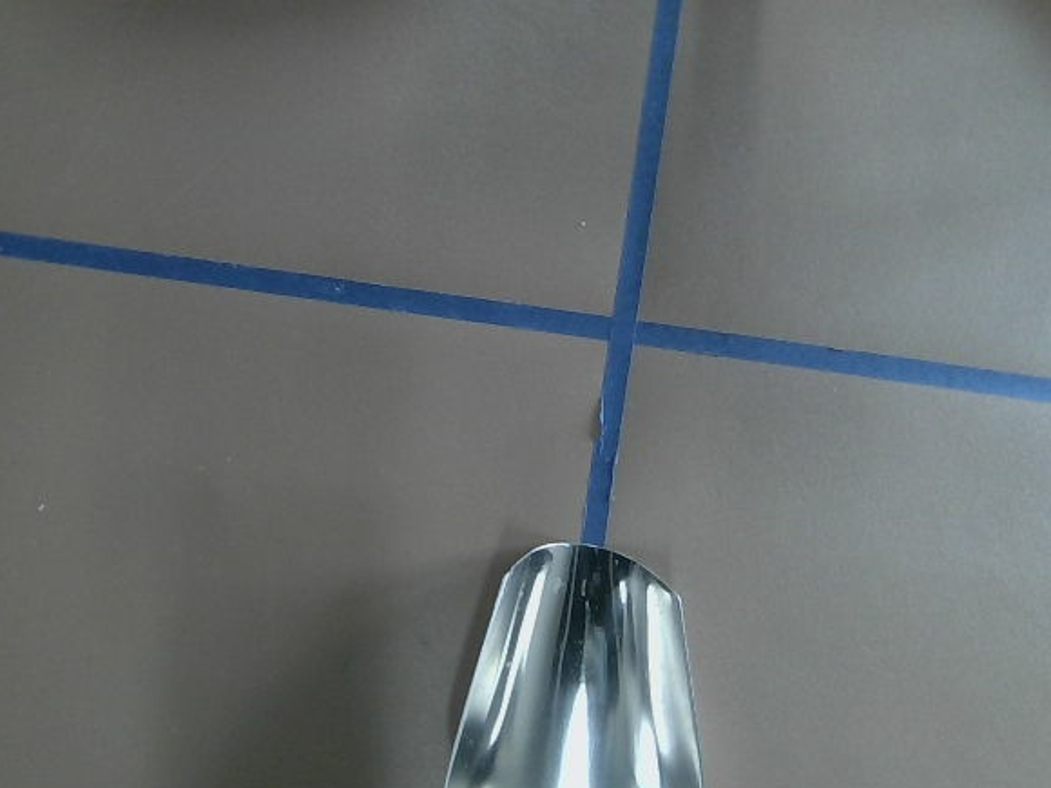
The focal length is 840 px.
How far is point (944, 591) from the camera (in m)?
0.343
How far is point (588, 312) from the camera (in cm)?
34.3
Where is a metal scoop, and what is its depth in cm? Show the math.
Location: (573, 774)
Edges: (464, 706), (693, 706)
Size in the image = 693 - 464 = 229 px
Real size ≈ 8.9 cm
Depth = focal length * real size / size in the image = 840 * 8.9 / 229 = 32.6 cm
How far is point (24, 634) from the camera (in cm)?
34.0
